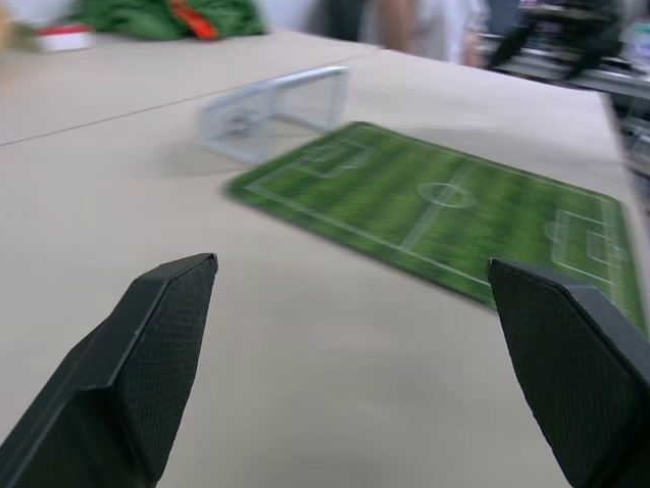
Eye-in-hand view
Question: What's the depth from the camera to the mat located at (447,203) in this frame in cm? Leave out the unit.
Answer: 26

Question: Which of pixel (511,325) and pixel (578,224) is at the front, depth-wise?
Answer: pixel (511,325)

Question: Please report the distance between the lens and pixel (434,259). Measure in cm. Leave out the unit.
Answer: 21

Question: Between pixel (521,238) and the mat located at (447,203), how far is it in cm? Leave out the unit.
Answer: 5

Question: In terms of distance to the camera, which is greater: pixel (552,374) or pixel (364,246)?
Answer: pixel (364,246)

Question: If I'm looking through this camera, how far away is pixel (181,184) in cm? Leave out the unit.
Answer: 24

